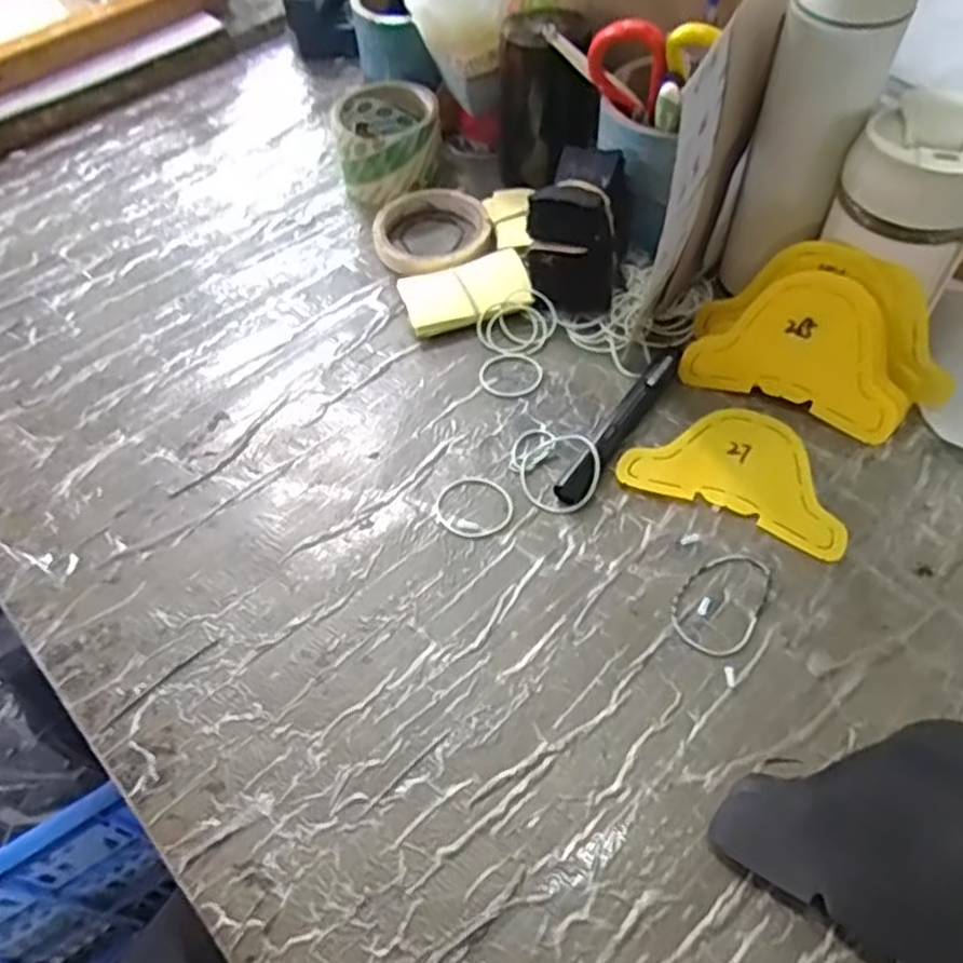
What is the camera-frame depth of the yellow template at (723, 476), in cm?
49.9
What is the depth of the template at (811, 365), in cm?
50.6
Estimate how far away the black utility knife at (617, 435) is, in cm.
51.5
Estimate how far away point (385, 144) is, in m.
0.642
